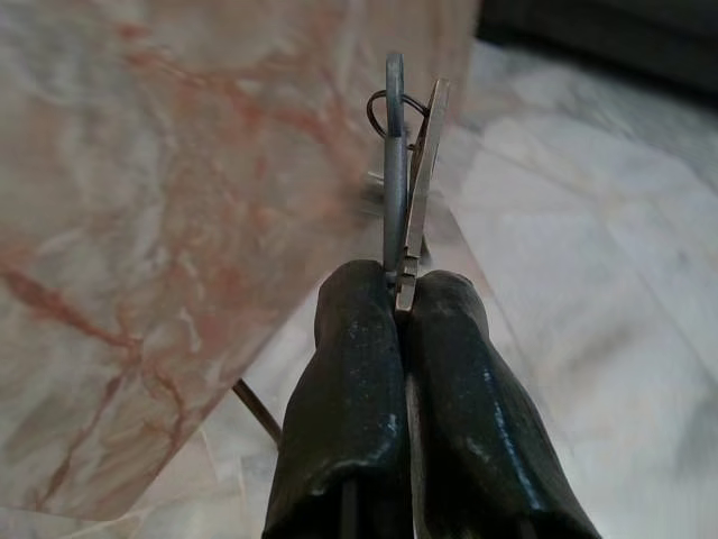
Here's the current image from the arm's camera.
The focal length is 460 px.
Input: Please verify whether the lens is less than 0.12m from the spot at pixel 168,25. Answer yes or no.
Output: No.
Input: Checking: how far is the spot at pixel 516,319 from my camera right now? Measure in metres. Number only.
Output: 0.879
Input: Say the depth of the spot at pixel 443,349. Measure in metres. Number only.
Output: 0.066
